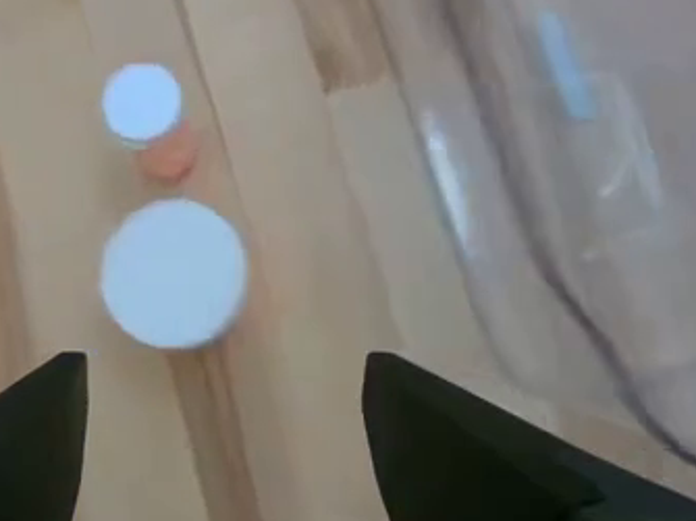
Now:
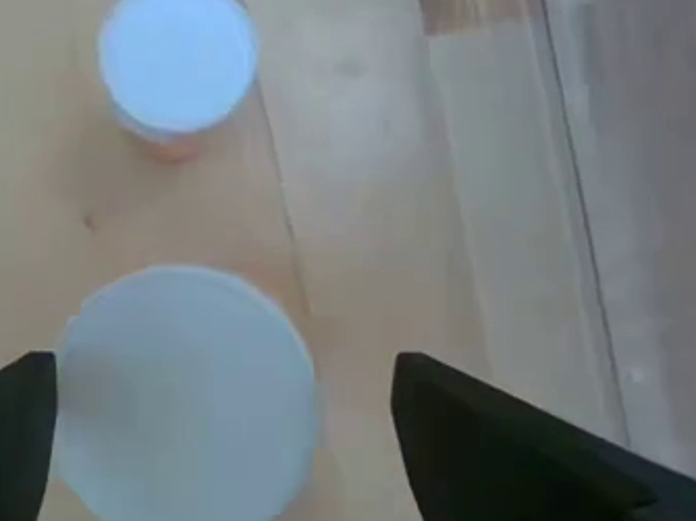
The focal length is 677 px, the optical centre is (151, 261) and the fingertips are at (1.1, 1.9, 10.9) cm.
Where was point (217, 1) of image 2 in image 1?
[162, 71]
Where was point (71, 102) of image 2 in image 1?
[102, 148]
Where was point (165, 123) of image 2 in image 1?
[139, 136]
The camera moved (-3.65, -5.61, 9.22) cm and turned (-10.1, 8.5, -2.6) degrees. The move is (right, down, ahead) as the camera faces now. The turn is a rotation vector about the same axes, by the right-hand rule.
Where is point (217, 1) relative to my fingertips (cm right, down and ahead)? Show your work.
In image 1: (162, 71)
Lens distortion: small
Without the rotation = (162, 71) rotated by (10.1, -8.5, 2.6) degrees = (70, -70)
Shift in x = 70 − 217 = -147 px
Pixels from centre = 70 − 151 = -81 px
Depth = (focal length × move right − pixels from centre × move ahead) / shift = (677 × (-3.65) − (-81) × 9.22) / (-147) = (-2471.05 − (-746.82)) / (-147) = -1724.23 / (-147) = 11.7 cm
Right of the camera = (x − centre x) × depth / focal length = (217 − 151) × 11.7 / 677 = 1.1 cm
Down from the camera = (y − centre y) × depth / focal length = (1 − 261) × 11.7 / 677 = -4.5 cm
Offset = (right, down, depth) − fingertips = (1.1, -4.5, 11.7) − (1.1, 1.9, 10.9) = (0.0, -6.4, 0.8) cm
Between the fingers? no
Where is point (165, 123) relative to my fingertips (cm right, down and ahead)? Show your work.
In image 1: (139, 136)
Lens distortion: small
Without the rotation = (139, 136) rotated by (10.1, -8.5, 2.6) degrees = (43, 1)
Shift in x = 43 − 165 = -122 px
Pixels from centre = 43 − 151 = -108 px
Depth = (focal length × move right − pixels from centre × move ahead) / shift = (677 × (-3.65) − (-108) × 9.22) / (-122) = (-2471.05 − (-995.76)) / (-122) = -1475.29 / (-122) = 12.1 cm
Right of the camera = (x − centre x) × depth / focal length = (165 − 151) × 12.1 / 677 = 0.3 cm
Down from the camera = (y − centre y) × depth / focal length = (123 − 261) × 12.1 / 677 = -2.5 cm
Offset = (right, down, depth) − fingertips = (0.3, -2.5, 12.1) − (1.1, 1.9, 10.9) = (-0.8, -4.4, 1.2) cm
Between the fingers? no
